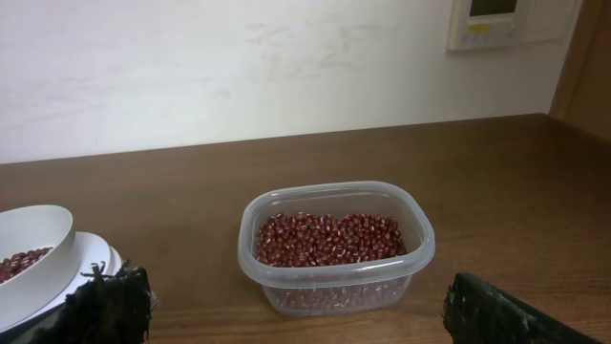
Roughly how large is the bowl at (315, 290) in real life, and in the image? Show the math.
Real size ≈ 15.4 cm
Opposite edges: (238, 259), (433, 237)
Size in pixels = √((433 - 238)² + (259 - 237)²) = 196 px
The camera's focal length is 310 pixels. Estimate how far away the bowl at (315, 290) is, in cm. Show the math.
Distance = focal length · real size / size in pixels = 310 · 15.4 / 196 = 24.4 cm
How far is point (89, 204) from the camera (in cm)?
46.0
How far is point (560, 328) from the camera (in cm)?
6.1
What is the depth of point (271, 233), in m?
0.288
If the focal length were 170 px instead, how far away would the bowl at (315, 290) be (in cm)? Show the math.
Distance = focal length · real size / size in pixels = 170 · 15.4 / 196 = 13.4 cm
